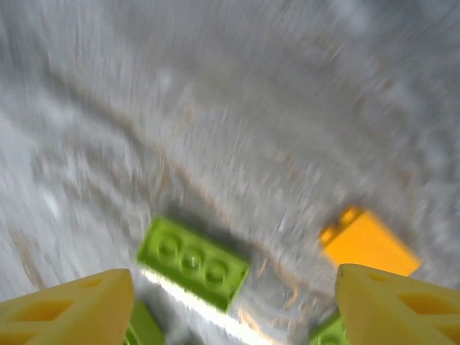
How much reach is still needed along the approach axis to get level with the green brick seen at x=192, y=262? Tell me briefly.
That'd be 6 cm.
Q: how far are the fingertips from the orange brick seen at x=368, y=245? Tell me briefly.
9 cm.
